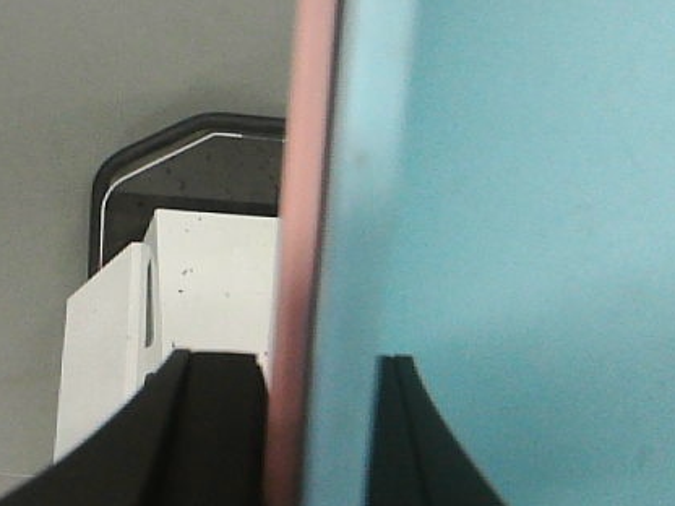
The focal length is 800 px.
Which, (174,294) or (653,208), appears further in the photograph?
(174,294)

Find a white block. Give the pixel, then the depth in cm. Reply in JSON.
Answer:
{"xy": [182, 307], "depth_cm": 74.0}

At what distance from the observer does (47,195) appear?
0.992m

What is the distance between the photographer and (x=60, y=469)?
0.084 metres

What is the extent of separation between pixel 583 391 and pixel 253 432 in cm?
10.3

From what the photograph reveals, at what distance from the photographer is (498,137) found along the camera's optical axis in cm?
16.6

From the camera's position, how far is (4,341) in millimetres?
993

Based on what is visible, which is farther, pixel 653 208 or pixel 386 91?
pixel 653 208

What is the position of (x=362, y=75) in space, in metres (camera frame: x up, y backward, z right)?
(0.017, -0.079, 0.002)

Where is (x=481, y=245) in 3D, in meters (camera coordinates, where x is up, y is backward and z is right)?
(0.002, -0.170, 0.030)

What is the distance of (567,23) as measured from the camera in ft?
0.534

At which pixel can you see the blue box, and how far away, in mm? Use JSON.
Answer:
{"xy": [588, 208], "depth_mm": 172}

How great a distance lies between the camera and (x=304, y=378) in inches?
3.47

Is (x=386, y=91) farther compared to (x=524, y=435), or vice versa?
(x=524, y=435)

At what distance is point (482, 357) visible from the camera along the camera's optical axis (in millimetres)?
174

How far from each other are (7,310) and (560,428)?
93.8cm

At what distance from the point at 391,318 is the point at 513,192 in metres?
0.036

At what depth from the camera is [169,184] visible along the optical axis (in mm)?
896
